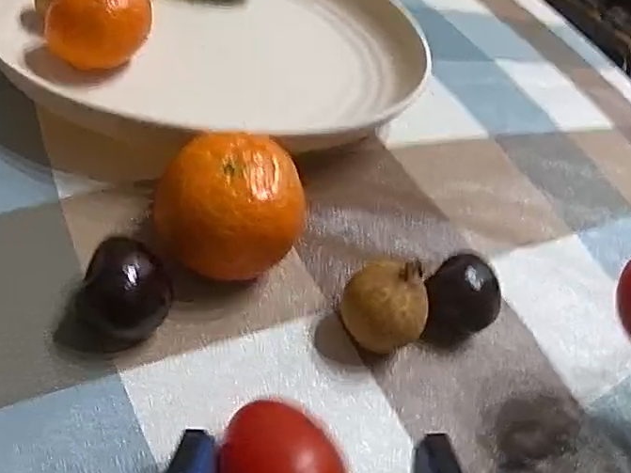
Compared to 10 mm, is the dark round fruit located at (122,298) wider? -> Yep
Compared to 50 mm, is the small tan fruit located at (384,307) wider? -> Nope
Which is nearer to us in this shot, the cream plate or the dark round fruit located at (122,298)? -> The dark round fruit
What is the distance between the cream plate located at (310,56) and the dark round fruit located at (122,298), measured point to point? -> About 169 mm
